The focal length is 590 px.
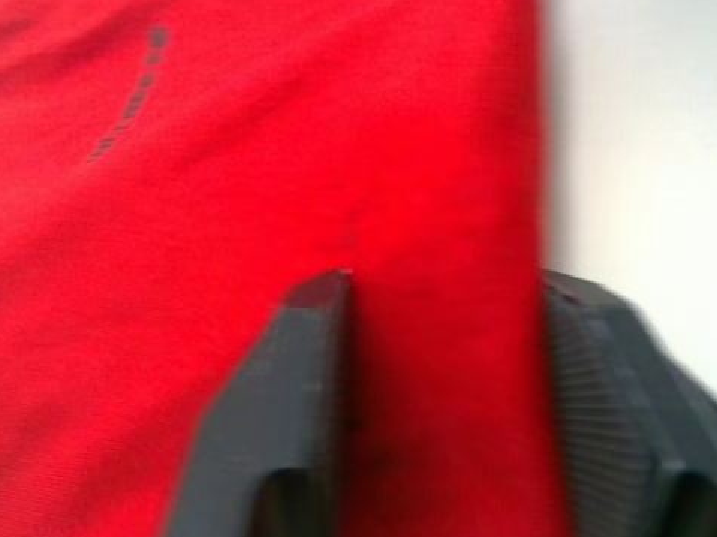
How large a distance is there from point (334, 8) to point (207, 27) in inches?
1.66

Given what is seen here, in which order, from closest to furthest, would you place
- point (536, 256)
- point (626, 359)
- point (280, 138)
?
point (626, 359), point (536, 256), point (280, 138)

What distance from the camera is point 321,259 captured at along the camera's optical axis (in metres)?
0.10

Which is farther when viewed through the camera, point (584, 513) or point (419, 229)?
point (419, 229)

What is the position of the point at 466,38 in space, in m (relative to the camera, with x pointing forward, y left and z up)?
(0.119, -0.022, 0.048)

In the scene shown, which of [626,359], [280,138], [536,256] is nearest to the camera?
[626,359]

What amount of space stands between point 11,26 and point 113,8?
1.93 inches

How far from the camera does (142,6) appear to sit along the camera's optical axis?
0.599 ft

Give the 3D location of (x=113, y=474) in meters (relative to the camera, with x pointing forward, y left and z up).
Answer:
(0.095, 0.039, -0.032)

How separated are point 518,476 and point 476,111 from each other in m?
0.06

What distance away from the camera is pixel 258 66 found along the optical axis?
5.52 inches

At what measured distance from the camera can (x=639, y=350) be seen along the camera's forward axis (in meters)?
0.07

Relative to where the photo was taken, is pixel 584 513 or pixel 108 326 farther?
pixel 108 326

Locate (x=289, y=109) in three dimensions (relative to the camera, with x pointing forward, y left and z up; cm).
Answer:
(12.8, 1.5, 3.5)

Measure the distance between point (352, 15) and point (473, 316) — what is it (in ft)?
0.29

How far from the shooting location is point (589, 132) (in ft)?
0.41

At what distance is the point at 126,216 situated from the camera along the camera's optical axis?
124 millimetres

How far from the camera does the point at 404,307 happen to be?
91 mm

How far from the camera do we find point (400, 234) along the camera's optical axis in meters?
0.10

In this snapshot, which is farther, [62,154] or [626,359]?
[62,154]

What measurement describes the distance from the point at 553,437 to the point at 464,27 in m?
0.09

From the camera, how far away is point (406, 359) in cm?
8.7

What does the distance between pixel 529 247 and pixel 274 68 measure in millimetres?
78
